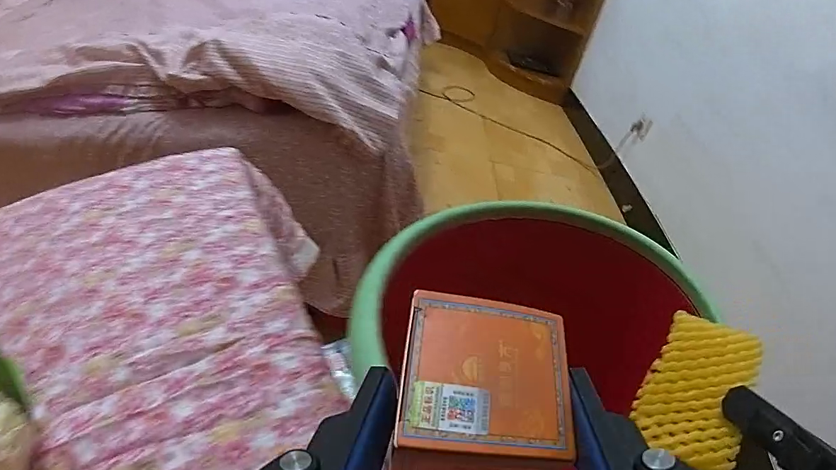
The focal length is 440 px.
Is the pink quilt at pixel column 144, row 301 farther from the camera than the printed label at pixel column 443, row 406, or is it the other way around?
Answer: The pink quilt.
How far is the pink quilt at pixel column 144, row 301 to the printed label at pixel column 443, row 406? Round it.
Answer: Roughly 21 centimeters.
